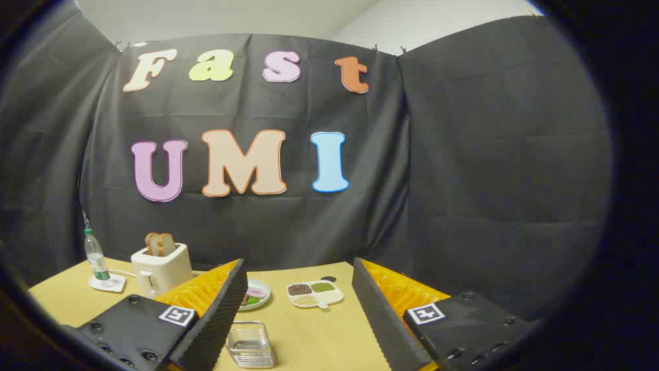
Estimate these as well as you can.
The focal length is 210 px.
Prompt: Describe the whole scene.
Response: Two gripper fingers with orange inner parts reach toward a light-colored table that holds a toaster with bread, a bottle, a clear container and some dishes. Dark curtains hang behind the table, with large colorful letters attached to them.

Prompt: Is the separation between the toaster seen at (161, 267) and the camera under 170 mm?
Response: No

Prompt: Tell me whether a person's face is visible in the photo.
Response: No, no person's face is visible.

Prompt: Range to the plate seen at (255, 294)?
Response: That's 531 mm.

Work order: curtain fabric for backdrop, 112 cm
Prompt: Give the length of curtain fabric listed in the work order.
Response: 112 cm

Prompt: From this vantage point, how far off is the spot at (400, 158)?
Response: I'd estimate 1005 mm.

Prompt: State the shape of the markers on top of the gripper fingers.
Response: The markers are square.

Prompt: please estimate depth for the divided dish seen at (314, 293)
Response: I'd say 572 mm.

